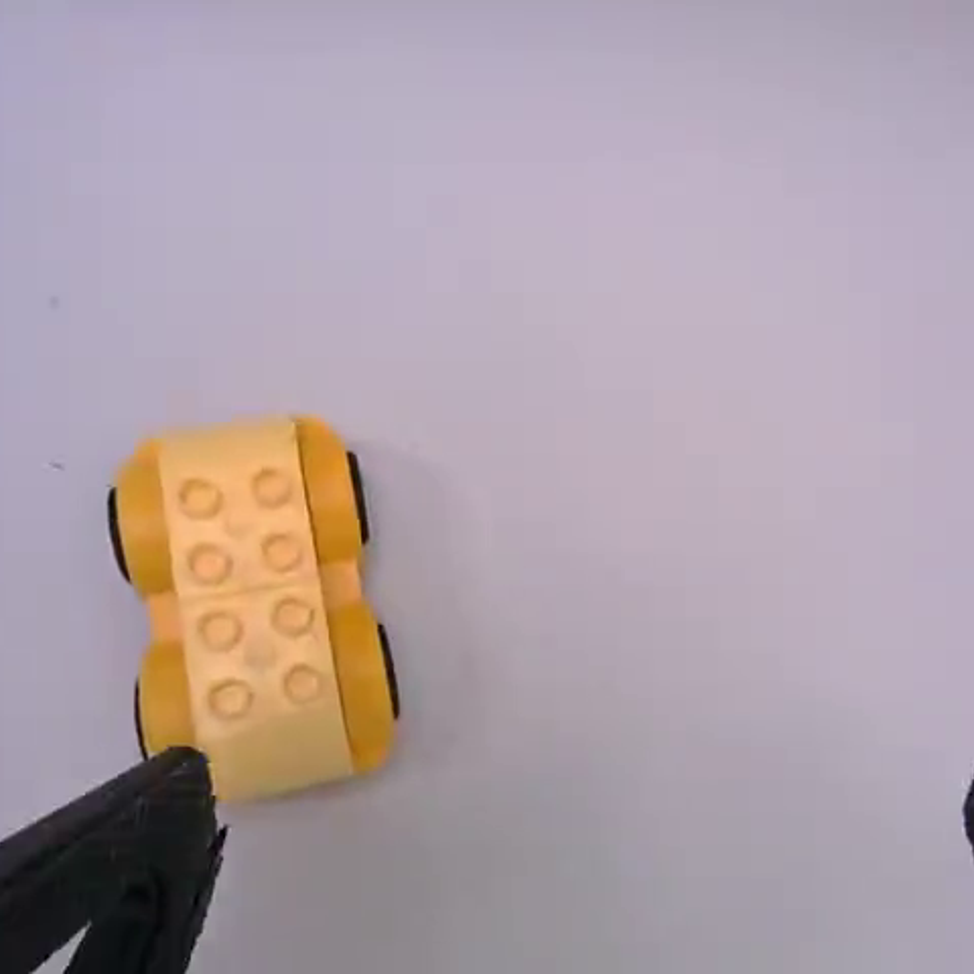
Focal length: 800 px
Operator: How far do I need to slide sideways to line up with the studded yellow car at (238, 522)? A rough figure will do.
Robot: Left: 84 millimeters
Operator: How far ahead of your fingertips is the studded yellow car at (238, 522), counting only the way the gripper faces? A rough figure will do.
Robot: 95 millimeters
